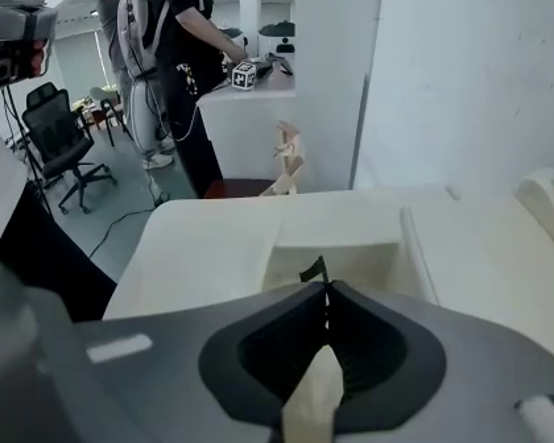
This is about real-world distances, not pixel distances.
The distance of pixel x=251, y=270 from pixel x=252, y=49 is about 287.8 centimeters.
The camera sees pixel x=331, y=27 at a depth of 45.4 centimeters.
From where the picture was taken, pixel x=400, y=162 is about 44.2 centimeters away.
From where the picture was taken, pixel x=251, y=270 is about 24.2 centimeters away.
